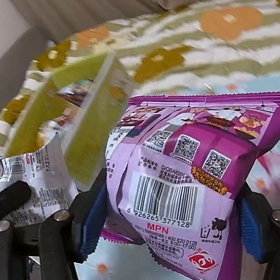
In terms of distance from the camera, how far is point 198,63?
722 mm

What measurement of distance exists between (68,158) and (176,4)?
3.745 feet

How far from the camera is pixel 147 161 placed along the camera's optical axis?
91mm

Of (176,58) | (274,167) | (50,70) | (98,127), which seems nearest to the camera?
(274,167)

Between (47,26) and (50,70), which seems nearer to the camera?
(50,70)

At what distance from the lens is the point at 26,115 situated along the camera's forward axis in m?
0.511

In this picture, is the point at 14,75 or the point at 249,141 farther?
the point at 14,75

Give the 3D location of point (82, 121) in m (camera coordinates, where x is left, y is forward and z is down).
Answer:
(0.101, 0.364, -0.030)

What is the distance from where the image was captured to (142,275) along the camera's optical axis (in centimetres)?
27.4

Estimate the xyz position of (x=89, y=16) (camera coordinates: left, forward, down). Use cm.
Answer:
(41.6, 139.5, -92.0)

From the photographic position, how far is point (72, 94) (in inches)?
18.63

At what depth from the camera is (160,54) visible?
0.867 meters

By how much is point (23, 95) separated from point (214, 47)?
113.5 cm

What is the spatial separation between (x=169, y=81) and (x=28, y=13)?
1.465 metres

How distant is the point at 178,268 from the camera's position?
0.294 ft

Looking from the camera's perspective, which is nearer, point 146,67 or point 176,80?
point 176,80

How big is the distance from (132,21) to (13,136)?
1.136 metres

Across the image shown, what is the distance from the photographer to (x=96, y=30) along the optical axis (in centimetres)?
131.1

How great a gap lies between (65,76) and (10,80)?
1.082m

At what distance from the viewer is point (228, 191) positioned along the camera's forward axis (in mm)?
79

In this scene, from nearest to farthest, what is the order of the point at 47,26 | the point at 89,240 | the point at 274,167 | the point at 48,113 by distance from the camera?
the point at 89,240, the point at 274,167, the point at 48,113, the point at 47,26

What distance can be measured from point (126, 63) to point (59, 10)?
0.906m

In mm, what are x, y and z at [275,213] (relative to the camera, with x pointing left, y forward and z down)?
(-52, 69, 31)
